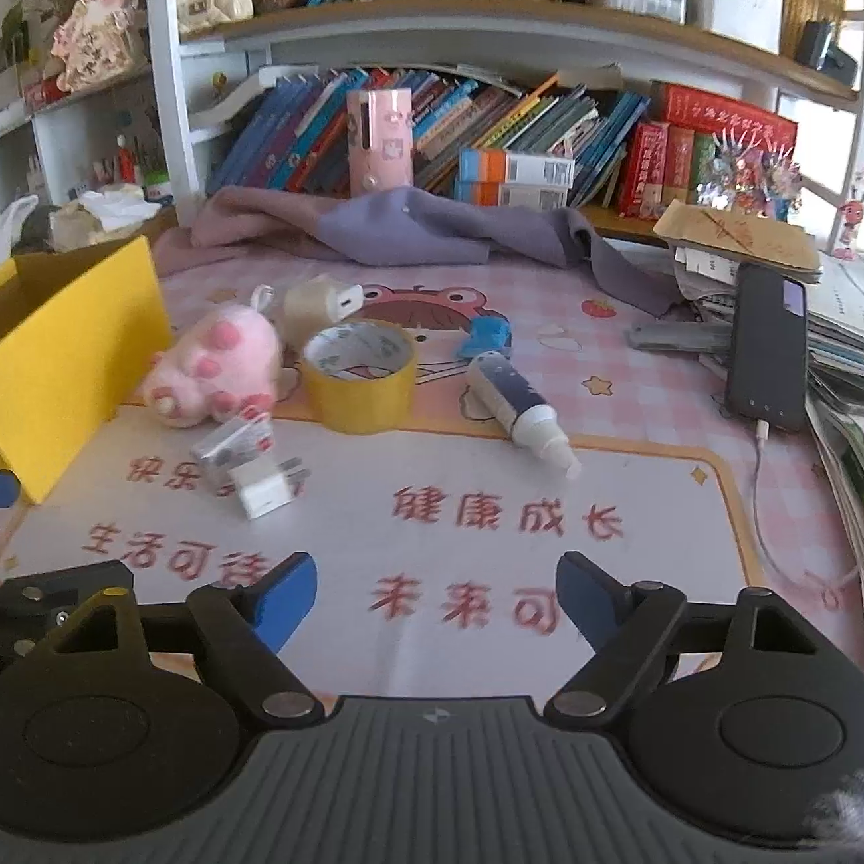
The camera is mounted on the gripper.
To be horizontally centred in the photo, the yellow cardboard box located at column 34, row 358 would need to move right.
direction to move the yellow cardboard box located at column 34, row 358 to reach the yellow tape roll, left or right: right
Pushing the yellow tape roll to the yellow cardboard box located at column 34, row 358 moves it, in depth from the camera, closer
